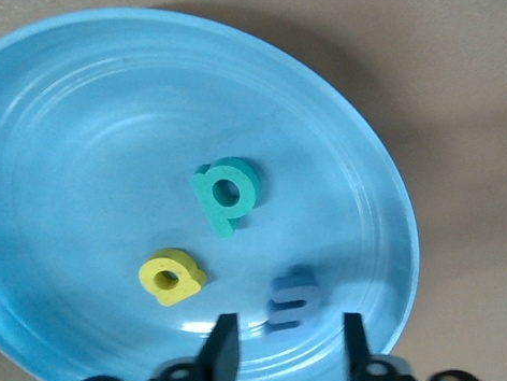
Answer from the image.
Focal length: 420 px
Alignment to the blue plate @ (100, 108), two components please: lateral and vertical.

left: 0.073m / up: 0.089m

